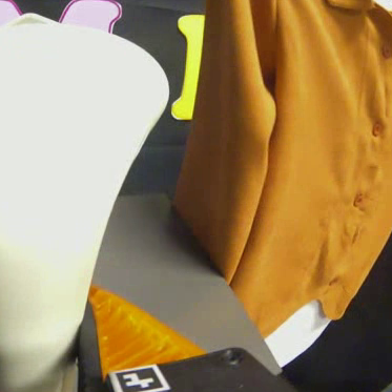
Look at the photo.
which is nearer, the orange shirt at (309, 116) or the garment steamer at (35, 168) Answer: the garment steamer
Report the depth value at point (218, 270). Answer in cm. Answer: 35.6 cm
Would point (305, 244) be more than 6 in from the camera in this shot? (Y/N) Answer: Y
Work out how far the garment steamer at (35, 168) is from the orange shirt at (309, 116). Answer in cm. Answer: 28.8 cm
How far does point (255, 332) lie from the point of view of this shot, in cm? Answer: 29.7 cm
